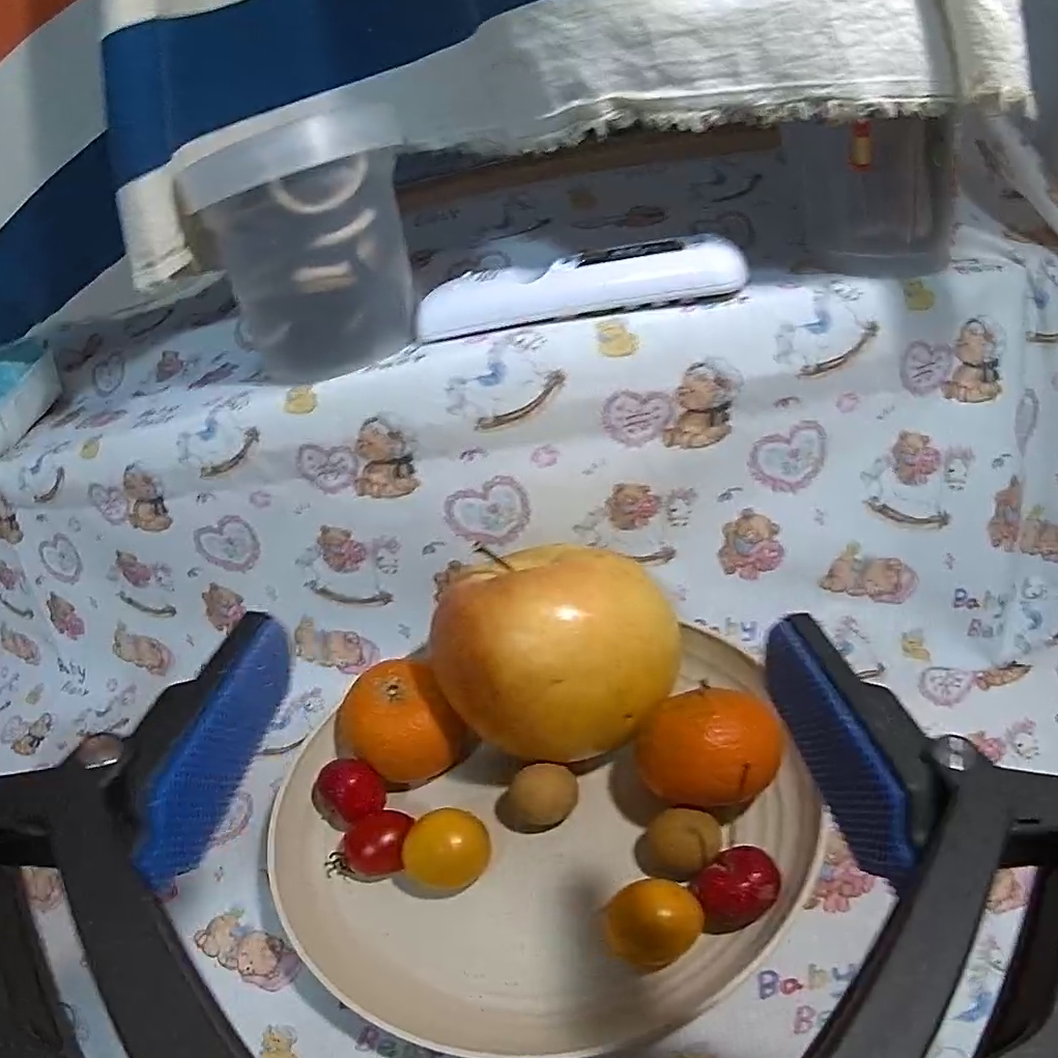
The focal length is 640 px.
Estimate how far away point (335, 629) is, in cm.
29.8
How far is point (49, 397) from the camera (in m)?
0.35
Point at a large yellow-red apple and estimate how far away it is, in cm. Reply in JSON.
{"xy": [554, 647], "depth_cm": 19.2}
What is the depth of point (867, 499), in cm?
25.8
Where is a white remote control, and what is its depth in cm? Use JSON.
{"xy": [658, 273], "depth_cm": 24.0}
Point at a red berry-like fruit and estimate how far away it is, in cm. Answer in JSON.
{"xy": [738, 885], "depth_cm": 14.4}
